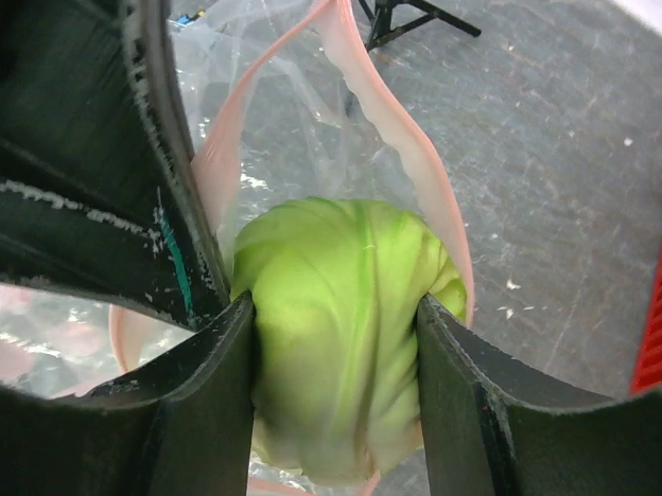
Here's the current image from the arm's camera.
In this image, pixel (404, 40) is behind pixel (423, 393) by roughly 37.8 cm.
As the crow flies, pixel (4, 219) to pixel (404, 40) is 47.6 cm.
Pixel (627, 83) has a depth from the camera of 46.8 cm.
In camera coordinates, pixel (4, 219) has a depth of 10.1 cm.
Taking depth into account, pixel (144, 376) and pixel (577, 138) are 46.8 cm apart.
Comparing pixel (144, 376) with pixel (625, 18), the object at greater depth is pixel (625, 18).
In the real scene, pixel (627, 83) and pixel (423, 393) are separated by 49.9 cm, point to point.
